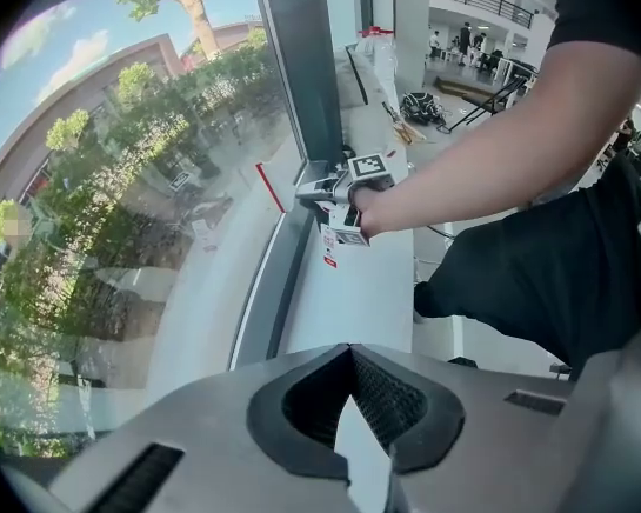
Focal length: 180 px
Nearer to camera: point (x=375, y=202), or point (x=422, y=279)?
Point (x=375, y=202).
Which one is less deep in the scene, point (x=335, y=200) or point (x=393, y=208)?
Point (x=393, y=208).
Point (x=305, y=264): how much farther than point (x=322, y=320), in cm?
7.9 cm.
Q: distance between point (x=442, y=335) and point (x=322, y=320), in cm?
64.4 cm.
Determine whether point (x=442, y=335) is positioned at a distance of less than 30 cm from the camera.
No.
